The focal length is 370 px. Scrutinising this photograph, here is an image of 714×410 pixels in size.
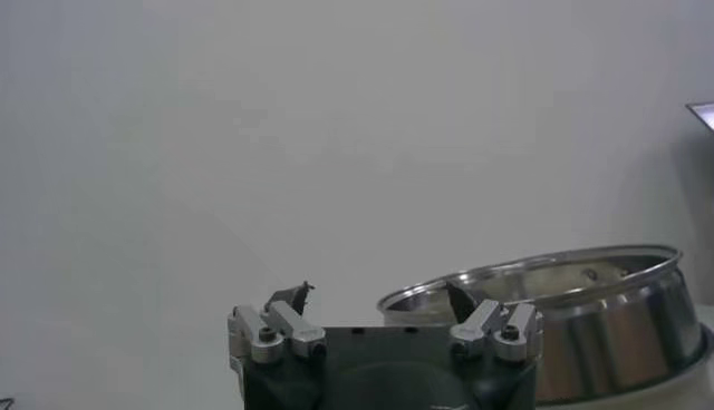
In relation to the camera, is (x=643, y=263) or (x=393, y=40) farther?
(x=393, y=40)

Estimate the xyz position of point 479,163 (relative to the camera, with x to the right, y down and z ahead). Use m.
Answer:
(0.259, -0.093, 0.789)

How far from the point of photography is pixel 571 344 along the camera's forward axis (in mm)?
246

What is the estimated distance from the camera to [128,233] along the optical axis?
2.115 feet

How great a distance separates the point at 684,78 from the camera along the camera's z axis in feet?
3.008

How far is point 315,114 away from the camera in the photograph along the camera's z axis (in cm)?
73.0

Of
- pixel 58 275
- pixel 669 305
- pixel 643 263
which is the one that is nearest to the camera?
pixel 669 305

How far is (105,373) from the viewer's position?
62.0 cm

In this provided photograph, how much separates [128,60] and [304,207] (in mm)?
420

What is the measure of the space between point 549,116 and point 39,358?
109.2 cm

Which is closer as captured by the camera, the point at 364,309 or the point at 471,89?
the point at 364,309

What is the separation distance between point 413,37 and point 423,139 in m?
0.225

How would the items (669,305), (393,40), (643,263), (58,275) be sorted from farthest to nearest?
1. (393,40)
2. (58,275)
3. (643,263)
4. (669,305)

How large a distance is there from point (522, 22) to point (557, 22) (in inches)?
3.67

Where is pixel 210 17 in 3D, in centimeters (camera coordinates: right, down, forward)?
(-28.9, -36.7, 70.7)

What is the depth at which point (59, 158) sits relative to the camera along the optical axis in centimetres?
63.3

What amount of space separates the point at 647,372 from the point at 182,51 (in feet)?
2.630

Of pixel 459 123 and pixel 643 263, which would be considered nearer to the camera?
pixel 643 263

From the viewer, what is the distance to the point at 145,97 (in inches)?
26.38

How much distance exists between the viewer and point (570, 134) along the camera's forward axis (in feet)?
2.755

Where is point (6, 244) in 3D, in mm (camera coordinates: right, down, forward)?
(-588, 63, 606)

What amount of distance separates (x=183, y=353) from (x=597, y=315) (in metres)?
0.647

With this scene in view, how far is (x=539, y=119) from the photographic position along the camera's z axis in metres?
0.827
